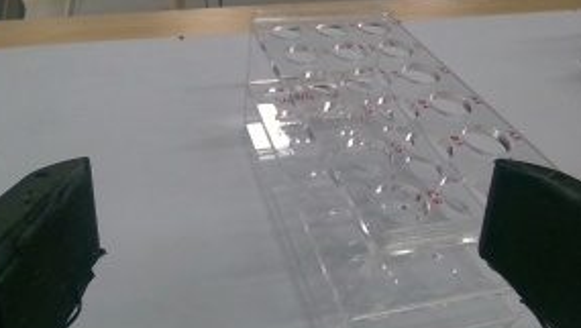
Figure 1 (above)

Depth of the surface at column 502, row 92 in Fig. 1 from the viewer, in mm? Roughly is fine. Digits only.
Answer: 343
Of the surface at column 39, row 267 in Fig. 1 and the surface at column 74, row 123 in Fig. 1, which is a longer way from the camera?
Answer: surface at column 74, row 123 in Fig. 1
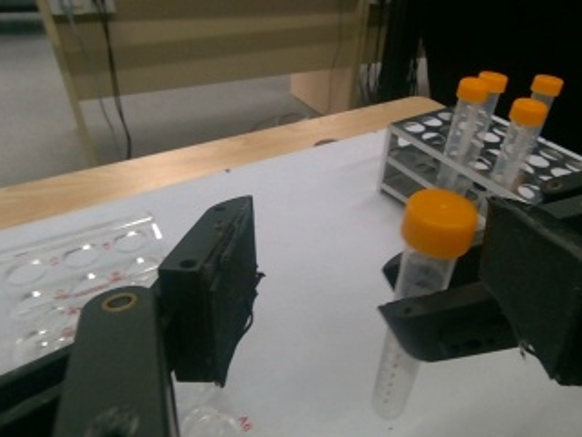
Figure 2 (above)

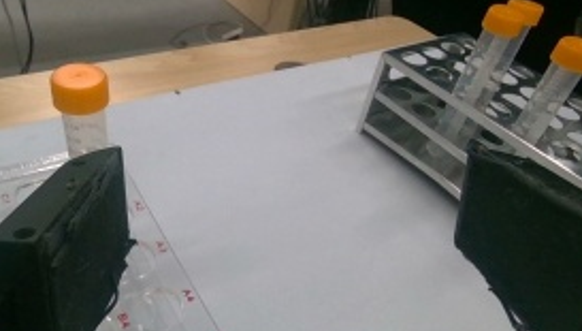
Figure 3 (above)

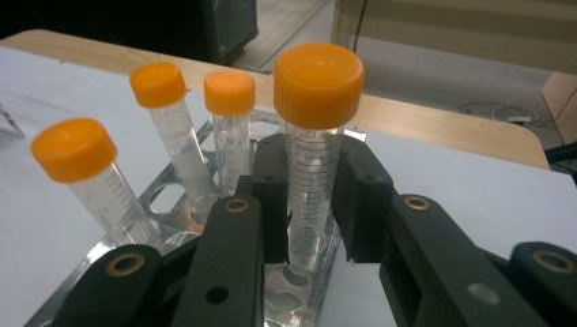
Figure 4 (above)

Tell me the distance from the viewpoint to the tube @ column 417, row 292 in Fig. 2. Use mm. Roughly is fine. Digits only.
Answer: 126
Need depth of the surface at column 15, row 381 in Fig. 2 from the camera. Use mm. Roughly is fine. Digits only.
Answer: 68
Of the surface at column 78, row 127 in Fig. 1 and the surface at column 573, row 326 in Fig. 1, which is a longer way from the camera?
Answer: surface at column 78, row 127 in Fig. 1
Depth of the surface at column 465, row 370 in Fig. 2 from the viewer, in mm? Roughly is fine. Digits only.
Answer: 237
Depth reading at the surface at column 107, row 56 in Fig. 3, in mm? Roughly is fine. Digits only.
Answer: 1720
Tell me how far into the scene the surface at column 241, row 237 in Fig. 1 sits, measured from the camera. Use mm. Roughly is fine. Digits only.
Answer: 212
